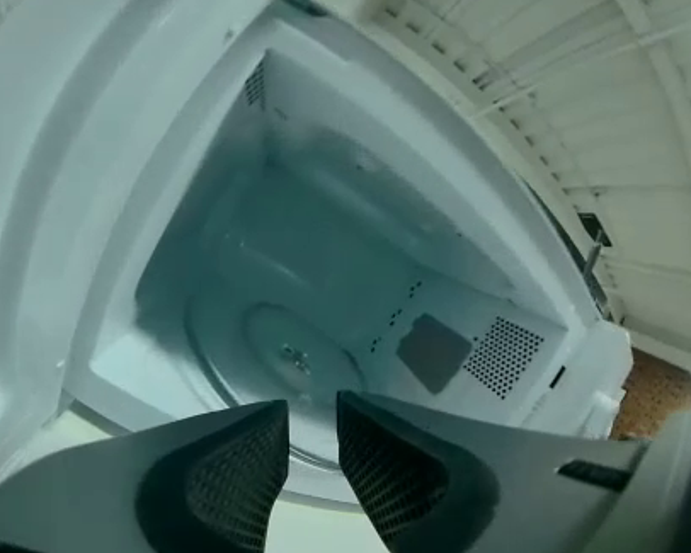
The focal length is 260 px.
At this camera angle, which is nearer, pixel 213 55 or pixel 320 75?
pixel 213 55

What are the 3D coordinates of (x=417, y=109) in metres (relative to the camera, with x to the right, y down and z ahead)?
(0.036, -0.079, 0.109)

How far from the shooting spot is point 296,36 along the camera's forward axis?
87mm

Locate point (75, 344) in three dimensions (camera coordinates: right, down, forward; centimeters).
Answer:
(-12.4, 3.3, 8.0)

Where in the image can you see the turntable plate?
[279, 351]

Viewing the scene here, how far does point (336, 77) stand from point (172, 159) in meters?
0.079

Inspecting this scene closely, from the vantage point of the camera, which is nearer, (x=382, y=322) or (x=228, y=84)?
(x=228, y=84)

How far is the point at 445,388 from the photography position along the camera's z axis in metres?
0.263

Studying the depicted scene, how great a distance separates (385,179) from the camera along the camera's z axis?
22.6 centimetres

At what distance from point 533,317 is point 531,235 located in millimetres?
116

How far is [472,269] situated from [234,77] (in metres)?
0.279

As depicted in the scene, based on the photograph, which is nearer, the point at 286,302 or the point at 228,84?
the point at 228,84

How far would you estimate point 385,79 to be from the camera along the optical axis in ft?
0.334

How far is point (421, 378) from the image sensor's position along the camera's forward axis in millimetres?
297

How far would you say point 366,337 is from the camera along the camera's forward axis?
0.412 meters

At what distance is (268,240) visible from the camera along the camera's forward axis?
0.344 metres

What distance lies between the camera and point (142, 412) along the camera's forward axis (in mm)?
102

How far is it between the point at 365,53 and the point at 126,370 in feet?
0.665
